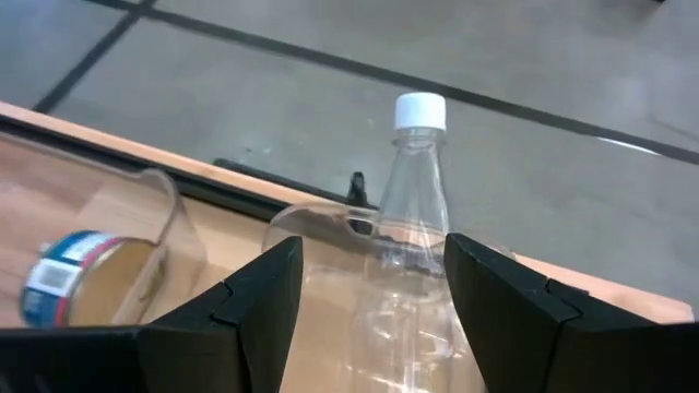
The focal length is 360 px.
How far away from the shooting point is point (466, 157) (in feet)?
4.753

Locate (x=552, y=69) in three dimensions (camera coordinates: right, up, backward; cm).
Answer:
(101.0, 61.3, -173.8)

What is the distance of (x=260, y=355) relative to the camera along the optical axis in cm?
6.8

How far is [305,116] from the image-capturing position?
148.3 centimetres

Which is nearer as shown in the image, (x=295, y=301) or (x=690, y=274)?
(x=295, y=301)

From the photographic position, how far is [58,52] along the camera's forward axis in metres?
1.565

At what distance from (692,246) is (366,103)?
1.372 m

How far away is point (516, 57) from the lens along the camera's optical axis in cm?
175.9

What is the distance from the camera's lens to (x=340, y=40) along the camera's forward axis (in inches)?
67.79

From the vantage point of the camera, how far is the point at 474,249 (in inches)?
3.71

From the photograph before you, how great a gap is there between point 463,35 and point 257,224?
182.1 centimetres

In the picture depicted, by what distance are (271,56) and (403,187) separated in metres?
1.602

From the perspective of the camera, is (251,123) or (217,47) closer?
(251,123)

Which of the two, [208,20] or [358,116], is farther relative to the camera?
[208,20]

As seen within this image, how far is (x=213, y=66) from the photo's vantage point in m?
1.583

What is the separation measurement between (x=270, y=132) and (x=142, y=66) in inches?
26.95

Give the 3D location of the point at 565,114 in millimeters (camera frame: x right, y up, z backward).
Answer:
(990, 361, -1601)
